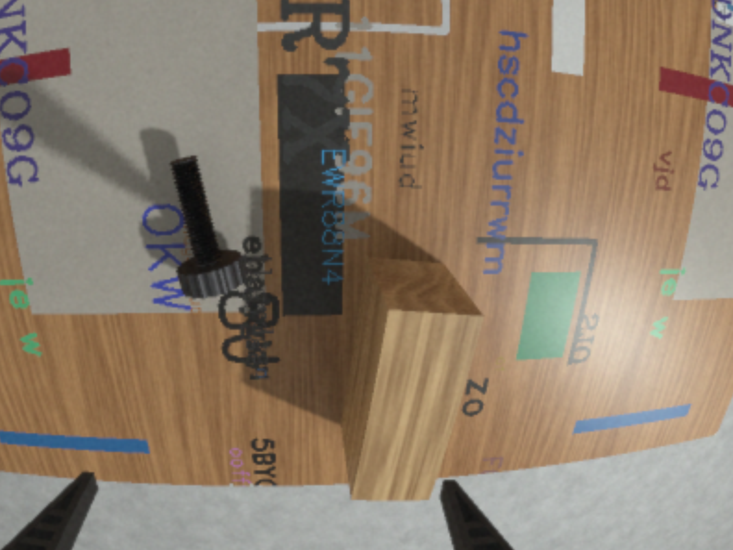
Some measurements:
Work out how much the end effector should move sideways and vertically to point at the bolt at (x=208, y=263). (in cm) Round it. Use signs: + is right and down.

-2, -4

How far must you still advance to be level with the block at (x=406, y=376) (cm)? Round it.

4

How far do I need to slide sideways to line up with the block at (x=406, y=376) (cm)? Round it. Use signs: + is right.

4

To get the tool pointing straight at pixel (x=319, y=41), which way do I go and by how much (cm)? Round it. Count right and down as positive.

1, -11

